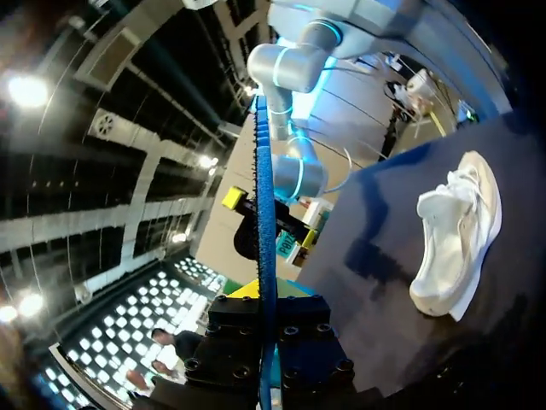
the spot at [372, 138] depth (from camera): 2.05 meters
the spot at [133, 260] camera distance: 5.13 meters
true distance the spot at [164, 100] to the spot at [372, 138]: 5.03 meters
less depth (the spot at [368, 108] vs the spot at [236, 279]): The spot at [368, 108]
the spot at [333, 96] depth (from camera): 2.00 meters
